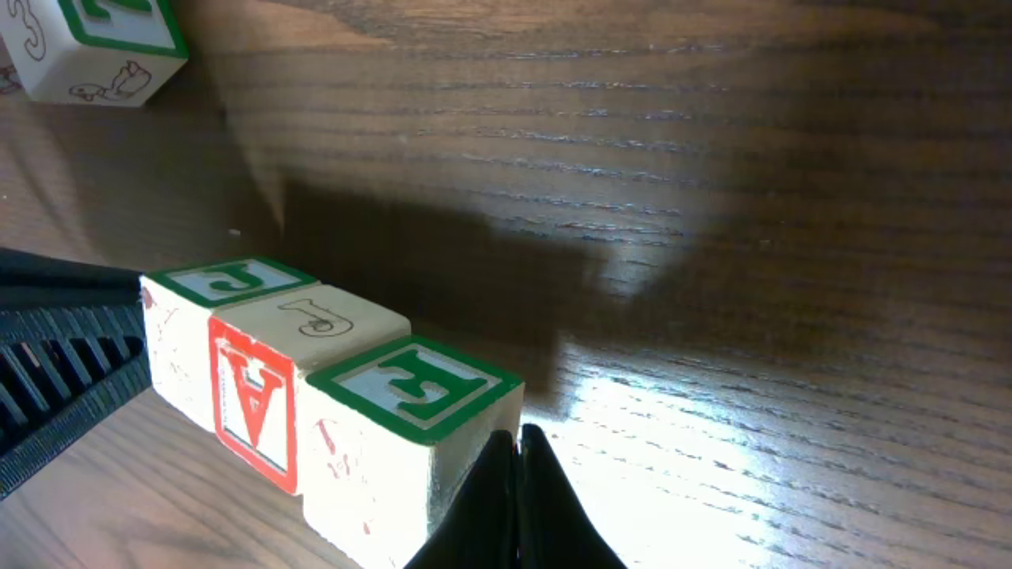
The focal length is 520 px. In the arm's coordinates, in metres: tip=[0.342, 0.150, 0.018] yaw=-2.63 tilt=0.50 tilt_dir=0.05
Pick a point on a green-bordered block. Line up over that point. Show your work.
Green-bordered block: at (192, 293)
Spot straight below the gripper: (555, 408)
Gap right in the picture ≈ -0.073 m
Gap up in the picture ≈ 0.028 m
Picture right, in the arm's axes = (cos(yaw), sin(yaw)) = (cos(-2.63), sin(-2.63)) = (-0.872, -0.490)
Picture up, in the arm's axes = (-sin(yaw), cos(yaw)) = (0.490, -0.872)
Move = gap right · picture right + gap up · picture up = -0.073 · (-0.872, -0.490) + 0.028 · (0.490, -0.872) = (0.077, 0.011) m
Target = tip + move = (0.342, 0.150) + (0.077, 0.011) = (0.419, 0.161) m
Length of the move = √(0.077² + 0.011²) = 0.078 m
Already lined up (within 0.02 m)? 0.078 ≥ 0.02, so no
